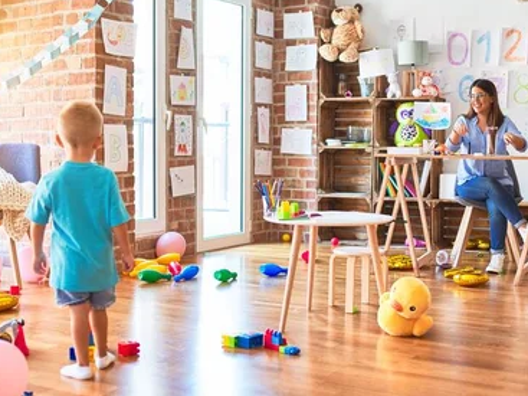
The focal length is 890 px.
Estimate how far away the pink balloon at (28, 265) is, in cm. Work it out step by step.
Opposite edges: (20, 244), (38, 283)
Actual size ≈ 23.7 cm
Size in pixels = √((38 - 20)² + (283 - 244)²) = 43 px
Distance from the camera = focal length · actual size / size in pixels = 890 · 23.7 / 43 = 490.5 cm
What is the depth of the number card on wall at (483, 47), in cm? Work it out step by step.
Opposite edges: (485, 29), (485, 66)
Actual size ≈ 28.6 cm
Size in pixels = 66 - 29 = 37 px
Distance from the camera = focal length · actual size / size in pixels = 890 · 28.6 / 37 = 687.9 cm
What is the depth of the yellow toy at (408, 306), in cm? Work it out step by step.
Opposite edges: (405, 276), (405, 336)
Actual size ≈ 25.2 cm
Size in pixels = 336 - 276 = 60 px
Distance from the camera = focal length · actual size / size in pixels = 890 · 25.2 / 60 = 373.8 cm
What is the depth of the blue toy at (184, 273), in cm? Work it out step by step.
Opposite edges: (173, 276), (198, 272)
Actual size ≈ 14.9 cm
Size in pixels = √((198 - 173)² + (276 - 272)²) = 25 px
Distance from the camera = focal length · actual size / size in pixels = 890 · 14.9 / 25 = 530.4 cm
